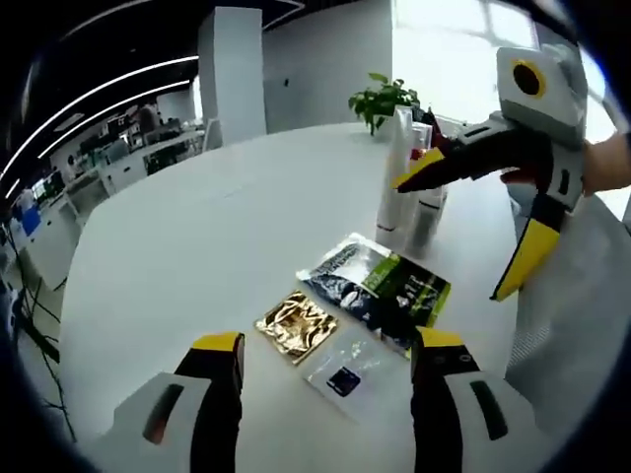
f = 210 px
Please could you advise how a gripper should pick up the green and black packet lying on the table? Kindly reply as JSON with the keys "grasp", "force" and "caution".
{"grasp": "pinch it across its narrower width, keeping the fingertips close to the table", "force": "gentle", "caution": "avoid squeezing hard or puncturing the packet, and don't disturb the smaller packets beside it"}
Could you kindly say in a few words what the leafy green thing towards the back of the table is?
A plant
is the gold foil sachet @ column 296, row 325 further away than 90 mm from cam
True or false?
True.
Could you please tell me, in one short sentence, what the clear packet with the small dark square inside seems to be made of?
It seems to be made of thin, transparent plastic.
